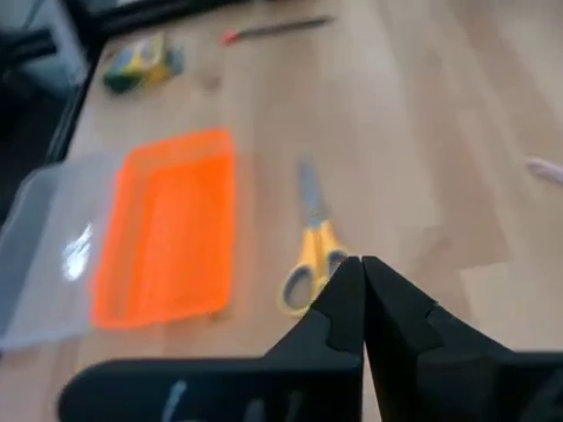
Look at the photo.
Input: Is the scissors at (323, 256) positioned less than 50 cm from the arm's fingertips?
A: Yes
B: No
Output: A
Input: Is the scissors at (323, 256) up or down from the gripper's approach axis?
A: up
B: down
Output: B
